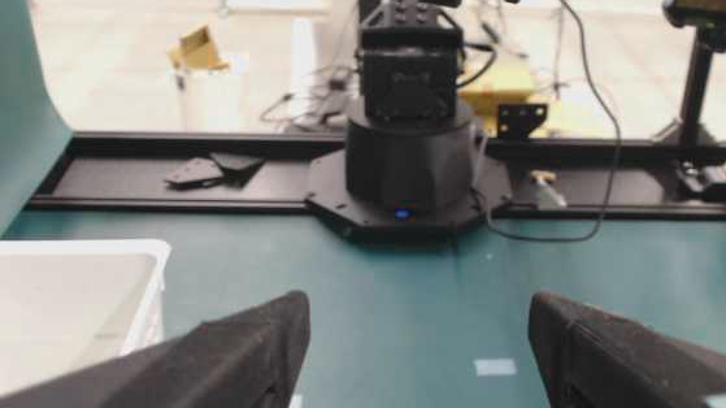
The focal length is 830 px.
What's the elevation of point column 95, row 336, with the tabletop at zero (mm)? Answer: Its height is 50 millimetres.
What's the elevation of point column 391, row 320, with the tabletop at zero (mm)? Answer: Its height is 0 millimetres.
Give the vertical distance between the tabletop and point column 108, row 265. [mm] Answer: Its height is 101 millimetres.
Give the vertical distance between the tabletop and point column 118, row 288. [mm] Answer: Its height is 85 millimetres.
